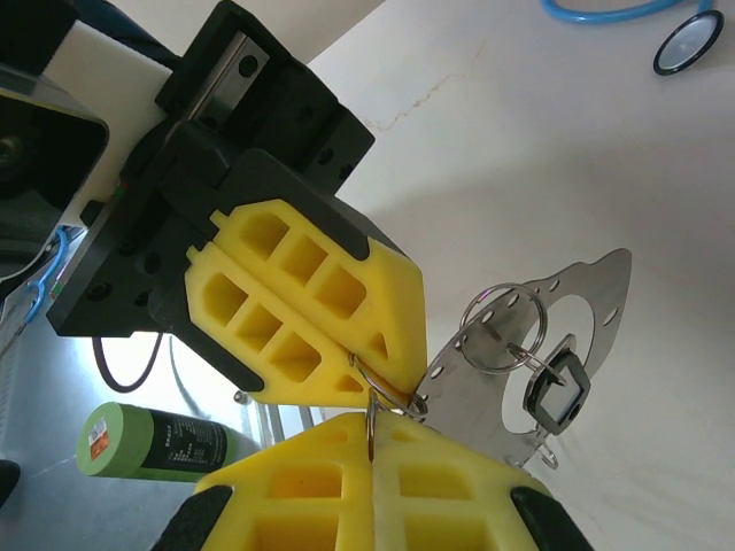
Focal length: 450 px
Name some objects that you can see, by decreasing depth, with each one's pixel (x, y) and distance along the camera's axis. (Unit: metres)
blue stethoscope: [693, 38], 0.306 m
green cylindrical container: [123, 441], 0.295 m

